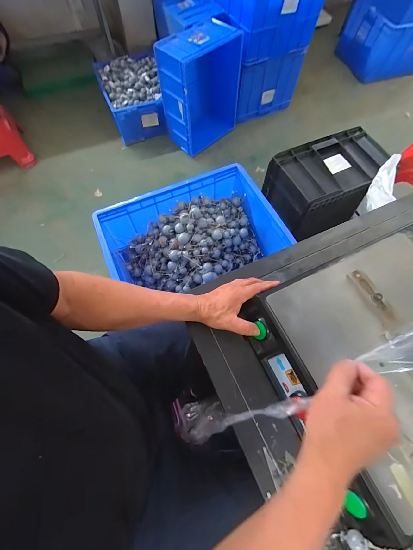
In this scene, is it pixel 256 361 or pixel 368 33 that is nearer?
pixel 256 361

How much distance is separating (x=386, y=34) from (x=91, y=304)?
8.407 feet

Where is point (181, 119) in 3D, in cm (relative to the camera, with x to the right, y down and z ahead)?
(-14.6, -91.3, 144.5)

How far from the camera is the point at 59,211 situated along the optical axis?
1.477 meters

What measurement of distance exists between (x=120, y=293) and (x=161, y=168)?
1.405m

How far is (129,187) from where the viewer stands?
159.7 centimetres

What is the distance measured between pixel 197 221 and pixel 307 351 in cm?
56.8

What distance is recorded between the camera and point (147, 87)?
146.4cm

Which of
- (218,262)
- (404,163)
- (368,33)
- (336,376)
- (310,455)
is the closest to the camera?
(310,455)

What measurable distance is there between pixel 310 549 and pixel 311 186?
2.860 feet

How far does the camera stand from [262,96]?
1.624 metres

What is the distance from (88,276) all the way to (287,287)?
0.344m

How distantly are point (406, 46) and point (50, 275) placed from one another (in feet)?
8.647

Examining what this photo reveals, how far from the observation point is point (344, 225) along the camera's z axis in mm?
609

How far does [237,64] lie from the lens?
4.378 feet

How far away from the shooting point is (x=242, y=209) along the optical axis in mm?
964

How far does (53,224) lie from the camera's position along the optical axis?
1454 mm

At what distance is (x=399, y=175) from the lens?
3.290 ft

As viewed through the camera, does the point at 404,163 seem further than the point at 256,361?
Yes

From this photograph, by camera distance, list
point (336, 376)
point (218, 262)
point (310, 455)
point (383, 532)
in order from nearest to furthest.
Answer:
point (310, 455) < point (336, 376) < point (383, 532) < point (218, 262)

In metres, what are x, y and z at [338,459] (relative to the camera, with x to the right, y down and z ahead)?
(0.128, 0.179, 0.242)

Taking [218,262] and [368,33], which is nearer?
[218,262]

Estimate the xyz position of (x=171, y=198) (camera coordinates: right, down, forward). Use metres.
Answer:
(-0.123, -0.269, 0.870)
